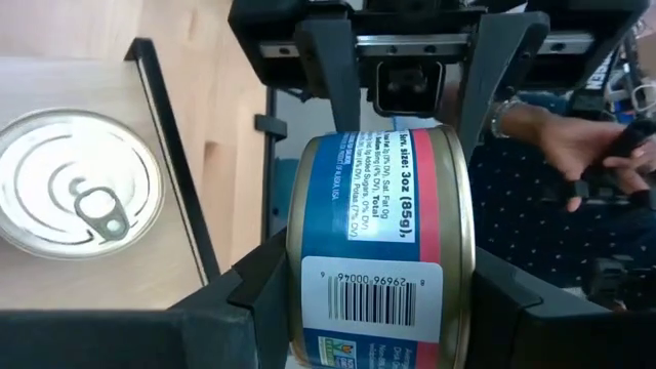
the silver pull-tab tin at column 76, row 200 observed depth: 0.18 metres
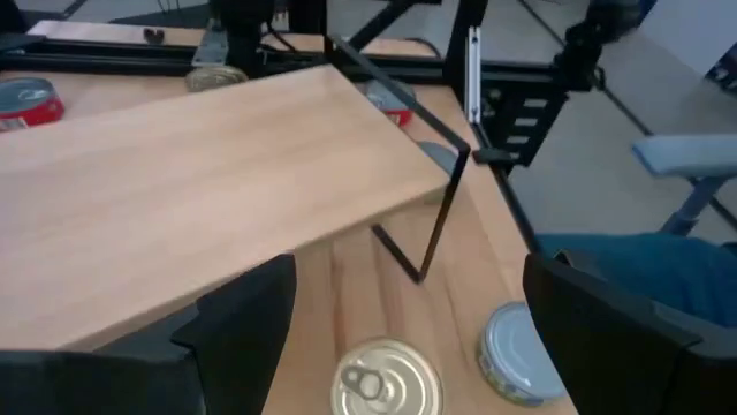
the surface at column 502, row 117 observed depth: 0.73 metres
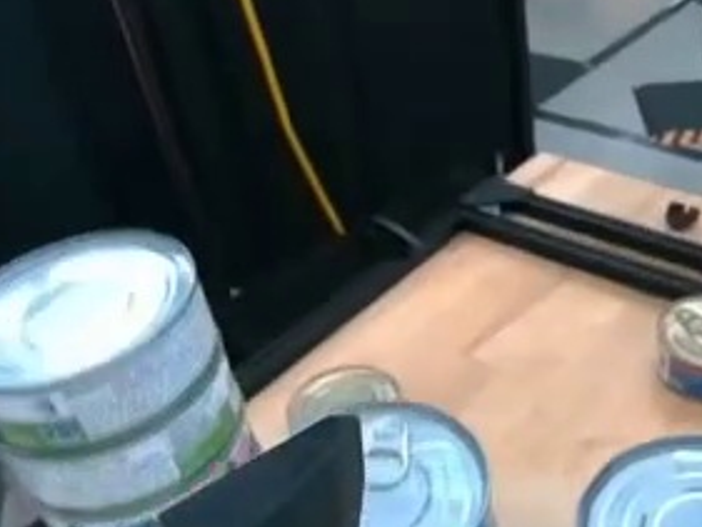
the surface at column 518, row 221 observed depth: 0.85 metres
